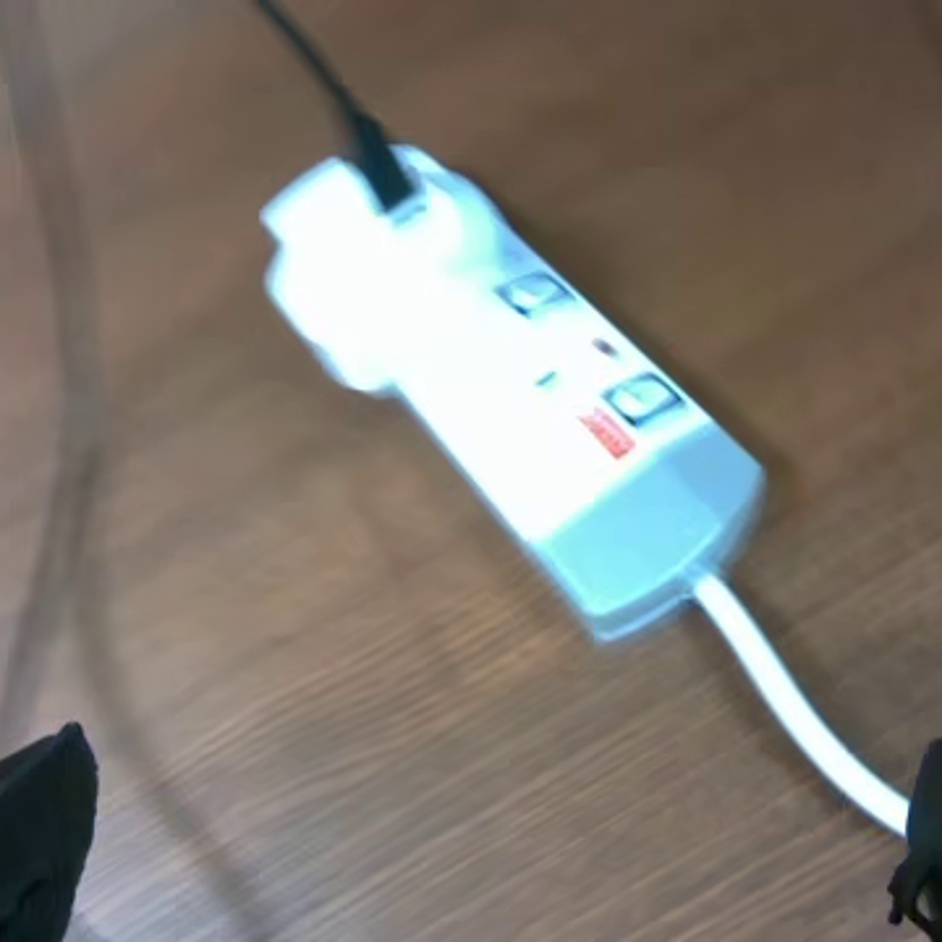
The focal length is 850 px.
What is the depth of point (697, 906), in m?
0.204
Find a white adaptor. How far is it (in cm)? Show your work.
Pixel: (438, 315)
Edge pixels: (441, 441), (582, 298)
Apparent size = √((582 - 441)² + (441 - 298)²) = 201 px
True size ≈ 6.5 cm
Distance from the camera = focal length · true size / apparent size = 850 · 6.5 / 201 = 27.5 cm
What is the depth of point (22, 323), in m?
0.359
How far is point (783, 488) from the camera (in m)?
0.248
